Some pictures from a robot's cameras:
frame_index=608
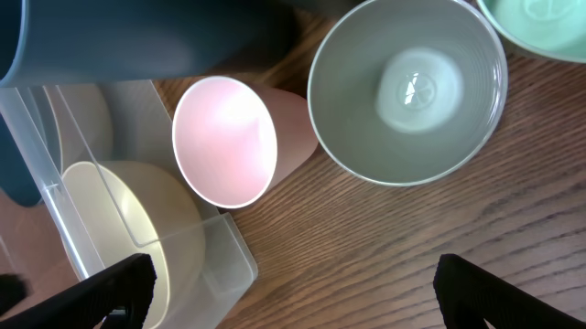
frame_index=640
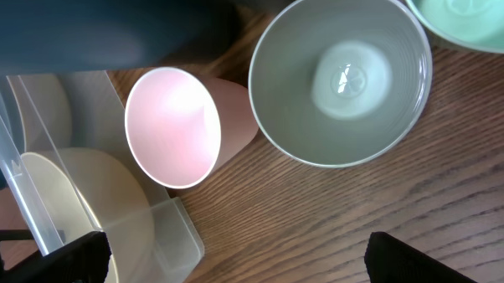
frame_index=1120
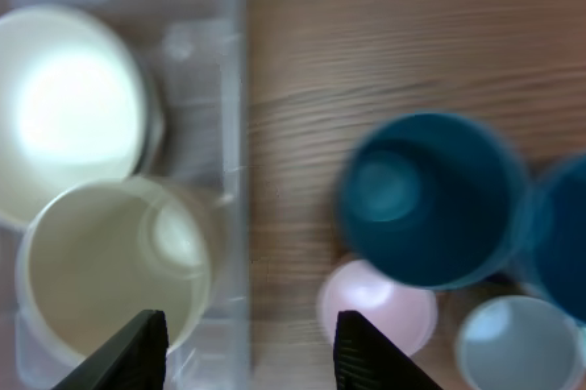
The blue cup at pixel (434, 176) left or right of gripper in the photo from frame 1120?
Right
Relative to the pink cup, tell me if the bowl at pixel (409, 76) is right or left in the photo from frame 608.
Right
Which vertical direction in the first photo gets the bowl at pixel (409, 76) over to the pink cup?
Down
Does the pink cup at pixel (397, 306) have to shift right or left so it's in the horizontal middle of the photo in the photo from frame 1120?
Left
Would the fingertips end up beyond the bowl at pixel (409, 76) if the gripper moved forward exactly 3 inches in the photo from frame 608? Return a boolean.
False
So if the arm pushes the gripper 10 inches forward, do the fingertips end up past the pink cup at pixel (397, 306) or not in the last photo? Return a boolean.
True
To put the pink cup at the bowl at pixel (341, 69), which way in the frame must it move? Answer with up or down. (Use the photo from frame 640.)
Up
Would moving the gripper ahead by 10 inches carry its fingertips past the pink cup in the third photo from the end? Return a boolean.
True
